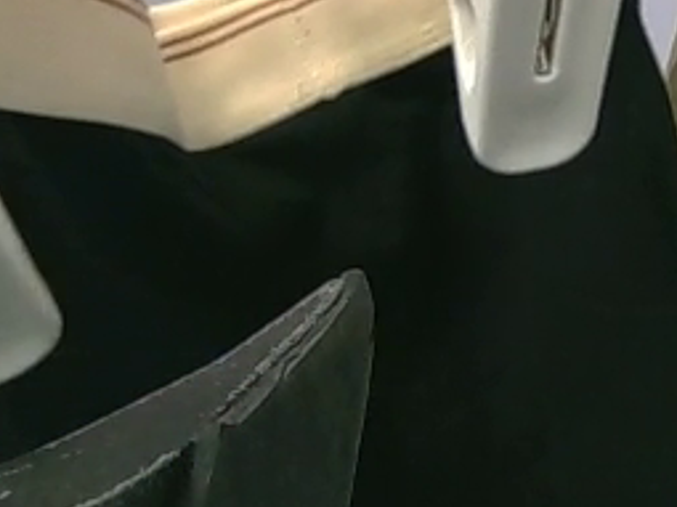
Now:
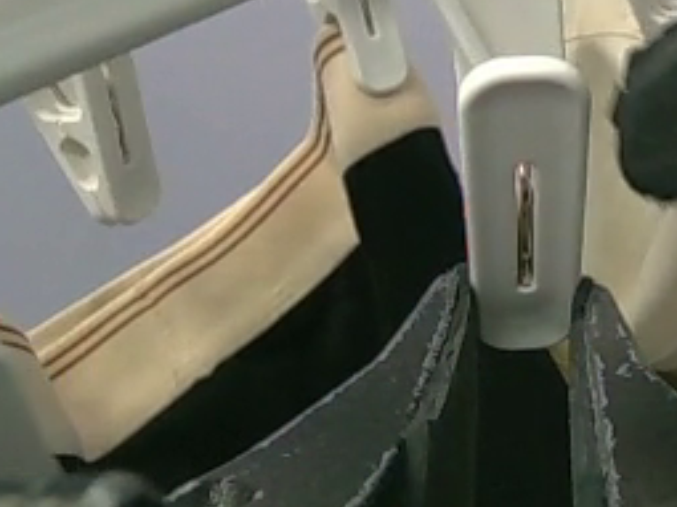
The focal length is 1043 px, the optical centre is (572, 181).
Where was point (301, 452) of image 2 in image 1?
on the gripper
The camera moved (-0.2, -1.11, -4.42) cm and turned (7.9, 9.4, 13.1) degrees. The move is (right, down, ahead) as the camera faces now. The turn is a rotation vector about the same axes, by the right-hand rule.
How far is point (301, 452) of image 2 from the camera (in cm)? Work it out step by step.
In image 1: it moves with the camera, so can't triangulate
Depth ≈ 8.5 cm
